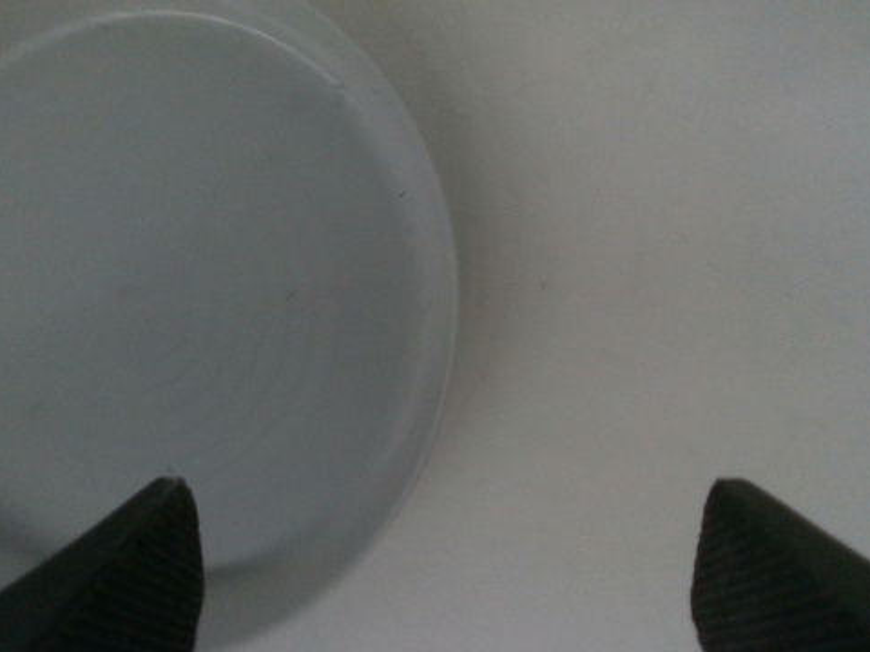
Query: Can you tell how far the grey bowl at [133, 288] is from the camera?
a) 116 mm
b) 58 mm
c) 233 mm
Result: c)
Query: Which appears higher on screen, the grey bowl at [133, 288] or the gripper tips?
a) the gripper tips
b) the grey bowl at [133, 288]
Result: b)
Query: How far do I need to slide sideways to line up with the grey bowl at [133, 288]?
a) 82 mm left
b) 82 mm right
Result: a)
